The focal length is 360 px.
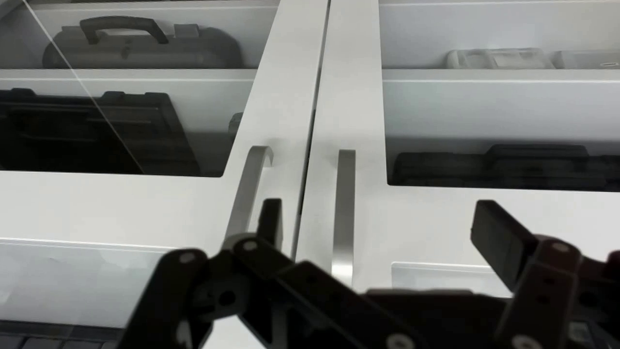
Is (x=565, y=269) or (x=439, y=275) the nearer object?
(x=565, y=269)

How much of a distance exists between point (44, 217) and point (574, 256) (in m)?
0.33

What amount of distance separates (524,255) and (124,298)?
1.203 ft

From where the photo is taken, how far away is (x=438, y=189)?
0.871 ft

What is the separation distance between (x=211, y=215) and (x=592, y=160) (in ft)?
1.59

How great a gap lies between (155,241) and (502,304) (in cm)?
22.6

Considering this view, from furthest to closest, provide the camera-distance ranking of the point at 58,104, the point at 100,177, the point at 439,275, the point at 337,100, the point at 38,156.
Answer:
the point at 38,156 > the point at 58,104 > the point at 337,100 > the point at 100,177 > the point at 439,275

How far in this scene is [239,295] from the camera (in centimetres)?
11.5

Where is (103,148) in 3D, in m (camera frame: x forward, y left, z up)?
(0.509, 0.298, 0.039)

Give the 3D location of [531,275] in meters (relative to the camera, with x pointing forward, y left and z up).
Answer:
(0.095, -0.058, -0.027)

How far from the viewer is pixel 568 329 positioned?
0.07 meters

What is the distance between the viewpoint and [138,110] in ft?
1.58

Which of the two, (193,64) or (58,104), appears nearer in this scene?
(58,104)

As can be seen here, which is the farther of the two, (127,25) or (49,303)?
(127,25)

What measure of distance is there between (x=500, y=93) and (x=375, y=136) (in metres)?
0.23

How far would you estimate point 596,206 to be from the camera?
0.25 meters

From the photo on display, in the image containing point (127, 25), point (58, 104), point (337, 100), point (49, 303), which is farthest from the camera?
point (127, 25)

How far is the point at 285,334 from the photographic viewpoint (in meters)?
0.10

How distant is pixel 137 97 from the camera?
1.620 feet

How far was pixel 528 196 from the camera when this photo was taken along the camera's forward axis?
0.841ft

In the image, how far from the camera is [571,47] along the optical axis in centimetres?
58.8

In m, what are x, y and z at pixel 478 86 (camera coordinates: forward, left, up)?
(0.431, -0.202, 0.108)

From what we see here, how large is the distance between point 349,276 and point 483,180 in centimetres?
34.7
